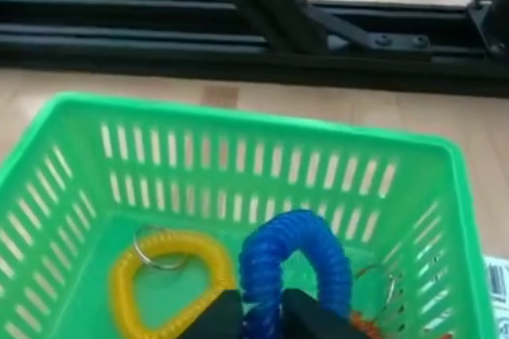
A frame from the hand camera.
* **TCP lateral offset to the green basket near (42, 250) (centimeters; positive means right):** -7.6
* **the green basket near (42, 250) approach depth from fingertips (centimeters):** 5.3
